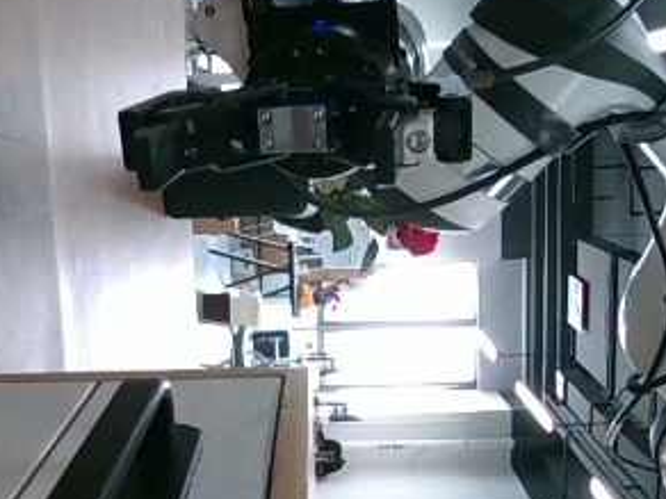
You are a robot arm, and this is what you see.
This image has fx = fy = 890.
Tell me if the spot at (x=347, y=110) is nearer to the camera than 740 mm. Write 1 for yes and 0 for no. 1
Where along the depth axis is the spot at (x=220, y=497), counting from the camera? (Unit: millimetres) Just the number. 273
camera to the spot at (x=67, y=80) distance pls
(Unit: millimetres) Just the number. 767
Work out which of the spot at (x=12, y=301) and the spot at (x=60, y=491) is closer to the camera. spot at (x=60, y=491)
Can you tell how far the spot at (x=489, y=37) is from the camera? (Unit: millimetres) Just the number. 545
